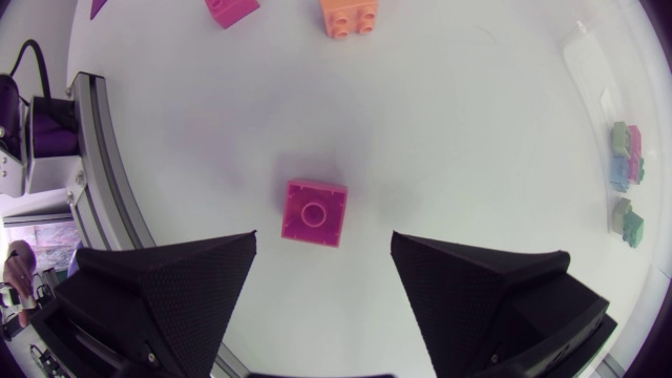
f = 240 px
Along the camera's viewing axis, the spot at x=518, y=130 is 127 millimeters out.
Depth-wise, of the spot at x=226, y=309 and the spot at x=450, y=19, the nearer is the spot at x=226, y=309.
Between the spot at x=185, y=319 and the spot at x=355, y=237, the one lying at greater depth is the spot at x=355, y=237.
The distance separating the spot at x=518, y=130 and the spot at x=185, y=319 is roughly 205 millimeters.
The segment joining the spot at x=355, y=237 and the spot at x=318, y=160 has a length of 53 millimeters.
The camera sees the spot at x=318, y=160 at a depth of 142 millimeters.
The spot at x=382, y=336 sits 149 millimeters from the camera.
